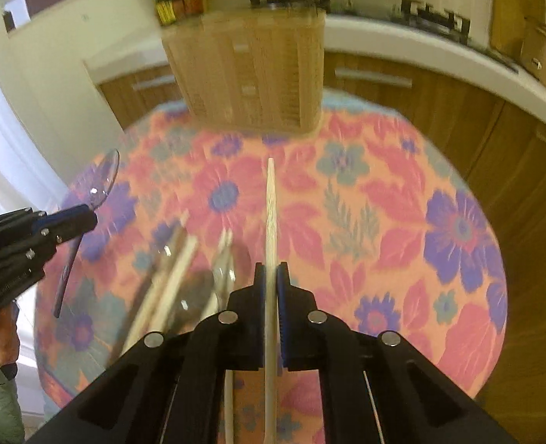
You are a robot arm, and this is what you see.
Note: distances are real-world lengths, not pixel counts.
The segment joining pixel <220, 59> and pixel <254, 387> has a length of 30.3 cm.
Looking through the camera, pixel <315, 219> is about 21.5 cm away.
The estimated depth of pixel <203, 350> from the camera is 6.3 cm.
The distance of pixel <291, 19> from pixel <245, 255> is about 21.3 cm.
